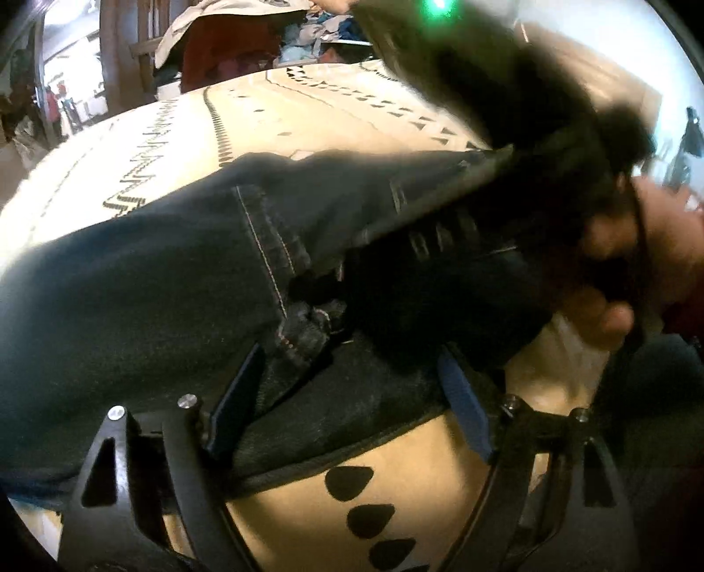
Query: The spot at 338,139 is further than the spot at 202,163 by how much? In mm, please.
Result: 72
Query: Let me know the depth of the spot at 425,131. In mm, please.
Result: 448
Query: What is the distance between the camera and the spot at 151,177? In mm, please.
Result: 269
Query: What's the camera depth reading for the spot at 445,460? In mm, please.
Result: 98
